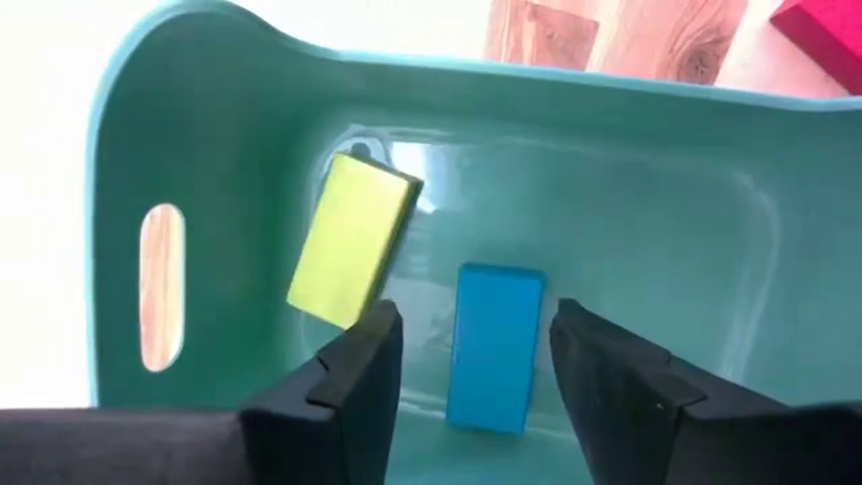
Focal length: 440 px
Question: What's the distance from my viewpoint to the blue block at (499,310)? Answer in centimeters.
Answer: 15.1

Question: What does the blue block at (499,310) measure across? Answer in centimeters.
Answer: 2.8

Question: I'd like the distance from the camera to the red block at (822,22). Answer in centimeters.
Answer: 13.1

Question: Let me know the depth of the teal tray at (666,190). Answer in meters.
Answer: 0.156

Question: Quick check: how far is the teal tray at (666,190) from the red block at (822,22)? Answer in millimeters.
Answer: 64

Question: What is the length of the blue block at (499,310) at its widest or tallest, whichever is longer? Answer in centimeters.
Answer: 6.0

